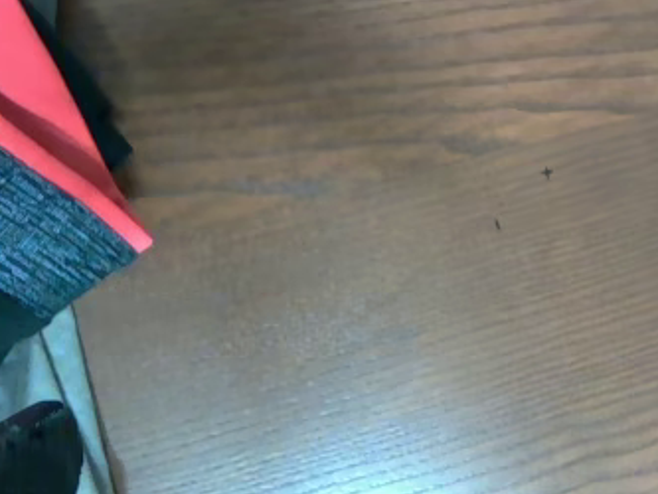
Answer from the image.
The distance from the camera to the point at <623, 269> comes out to 31.5 centimetres.
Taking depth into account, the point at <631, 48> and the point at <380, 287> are 18.9 centimetres apart.
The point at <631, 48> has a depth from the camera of 32.8 centimetres.
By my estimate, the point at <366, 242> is 30.5 centimetres from the camera.
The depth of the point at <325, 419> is 29.5 centimetres.
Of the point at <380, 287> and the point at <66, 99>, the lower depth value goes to the point at <66, 99>.
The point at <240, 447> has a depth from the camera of 29.0 centimetres.
